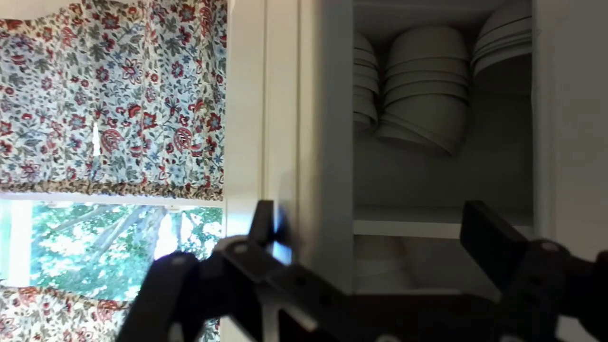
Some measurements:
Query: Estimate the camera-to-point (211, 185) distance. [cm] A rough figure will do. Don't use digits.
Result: Eighty centimetres.
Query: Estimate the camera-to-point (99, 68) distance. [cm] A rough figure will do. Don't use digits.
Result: Eighty-five centimetres.
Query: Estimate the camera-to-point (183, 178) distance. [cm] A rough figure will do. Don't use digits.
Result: Eighty-two centimetres.
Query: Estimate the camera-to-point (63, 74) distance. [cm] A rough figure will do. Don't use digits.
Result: Ninety-two centimetres.
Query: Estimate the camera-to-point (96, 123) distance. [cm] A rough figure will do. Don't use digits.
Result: Eighty-eight centimetres.
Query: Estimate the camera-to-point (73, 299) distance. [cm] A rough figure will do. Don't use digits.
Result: Eighty-two centimetres.
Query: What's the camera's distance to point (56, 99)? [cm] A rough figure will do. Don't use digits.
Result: Ninety-five centimetres.
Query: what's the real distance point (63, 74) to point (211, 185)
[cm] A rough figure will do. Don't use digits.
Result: Fifty-three centimetres.
